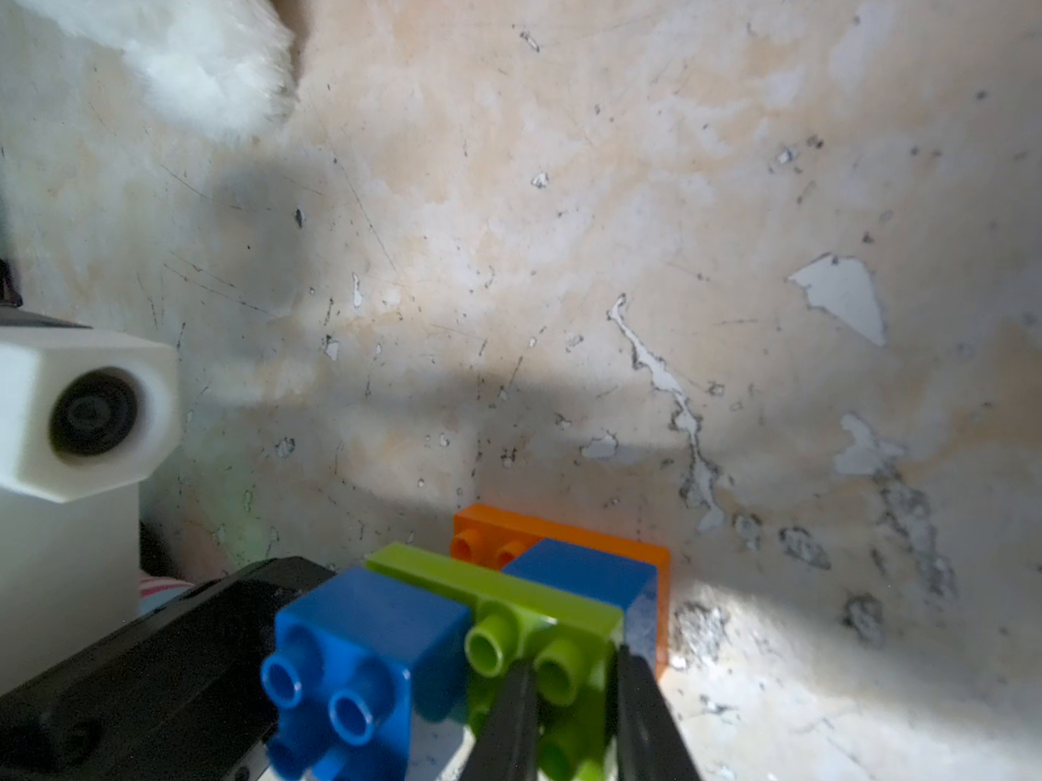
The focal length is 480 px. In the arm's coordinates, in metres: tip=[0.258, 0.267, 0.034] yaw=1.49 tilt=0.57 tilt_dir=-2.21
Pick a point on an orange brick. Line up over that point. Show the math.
Orange brick: at (493, 533)
Going straight down, the gripper lands at: (565, 685)
Error right in the picture ≈ -0.030 m
Error up in the picture ≈ 0.017 m
Picture right, in the arm's axes = (cos(yaw), sin(yaw)) = (cos(1.49), sin(1.49)) = (0.081, 0.997)
Picture up, in the arm's axes = (-sin(yaw), cos(yaw)) = (-0.997, 0.081)
Move = error right × picture right + error up × picture up = -0.030 × (0.081, 0.997) + 0.017 × (-0.997, 0.081) = (-0.019, -0.029) m
Goal = tip + move = (0.258, 0.267) + (-0.019, -0.029) = (0.239, 0.238) m
Length of the move = √((-0.019)² + (-0.029)²) = 0.035 m
Already lined up (within 0.02 m)? 0.035 ≥ 0.02, so no
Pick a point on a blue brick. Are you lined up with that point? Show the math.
Blue brick: at (365, 669)
Going straight down, the gripper lands at: (565, 685)
Error right in the picture ≈ -0.027 m
Error up in the picture ≈ 0.009 m
Picture right, in the arm's axes = (cos(yaw), sin(yaw)) = (cos(1.49), sin(1.49)) = (0.081, 0.997)
Picture up, in the arm's axes = (-sin(yaw), cos(yaw)) = (-0.997, 0.081)
Move = error right × picture right + error up × picture up = -0.027 × (0.081, 0.997) + 0.009 × (-0.997, 0.081) = (-0.011, -0.026) m
Goal = tip + move = (0.258, 0.267) + (-0.011, -0.026) = (0.247, 0.241) m
Length of the move = √((-0.011)² + (-0.026)²) = 0.028 m
Lined up (within 0.02 m)? 0.028 ≥ 0.02, so no
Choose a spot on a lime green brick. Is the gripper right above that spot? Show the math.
Lime green brick: at (536, 622)
Going straight down, the gripper lands at: (565, 685)
Error right in the picture ≈ -0.001 m
Error up in the picture ≈ 0.016 m
Picture right, in the arm's axes = (cos(yaw), sin(yaw)) = (cos(1.49), sin(1.49)) = (0.081, 0.997)
Picture up, in the arm's axes = (-sin(yaw), cos(yaw)) = (-0.997, 0.081)
Move = error right × picture right + error up × picture up = -0.001 × (0.081, 0.997) + 0.016 × (-0.997, 0.081) = (-0.016, 0.000) m
Goal = tip + move = (0.258, 0.267) + (-0.016, 0.000) = (0.242, 0.267) m
Length of the move = √((-0.016)² + 0.000²) = 0.016 m
Lined up (within 0.02 m)? 0.016 < 0.02, so yes
